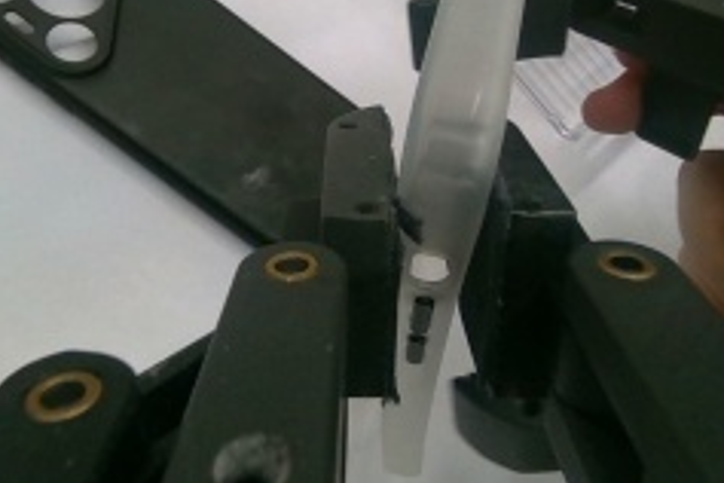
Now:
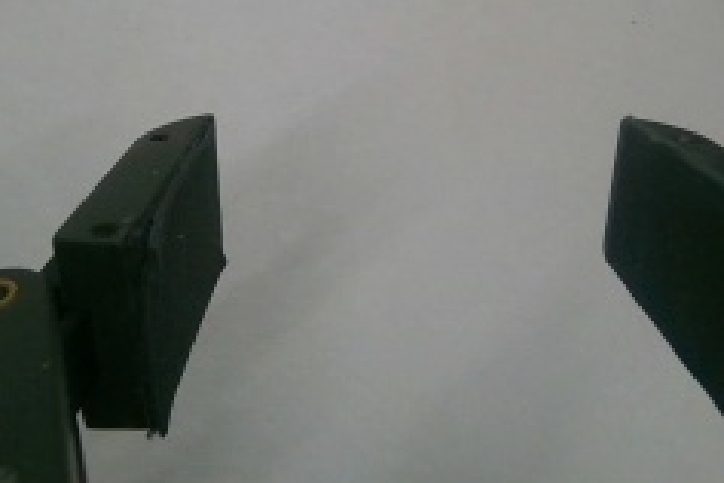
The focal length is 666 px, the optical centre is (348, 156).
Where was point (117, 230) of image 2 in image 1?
on the gripper
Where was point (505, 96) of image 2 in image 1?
hidden
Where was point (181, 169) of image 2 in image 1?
on the gripper
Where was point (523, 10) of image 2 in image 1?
hidden
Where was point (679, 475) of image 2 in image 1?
out of view
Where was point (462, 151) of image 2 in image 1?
out of view
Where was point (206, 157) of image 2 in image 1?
on the gripper
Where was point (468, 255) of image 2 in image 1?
out of view
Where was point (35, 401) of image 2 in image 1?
on the gripper
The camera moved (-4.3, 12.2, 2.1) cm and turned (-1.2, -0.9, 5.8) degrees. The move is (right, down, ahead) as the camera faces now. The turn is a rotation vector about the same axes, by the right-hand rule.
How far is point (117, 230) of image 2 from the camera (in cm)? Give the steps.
Match in image 1: it moves with the camera, so can't triangulate
Depth by eye ≈ 7.2 cm
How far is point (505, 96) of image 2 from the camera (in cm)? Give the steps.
Match in image 1: hidden, so can't triangulate
Depth by eye ≈ 20.4 cm
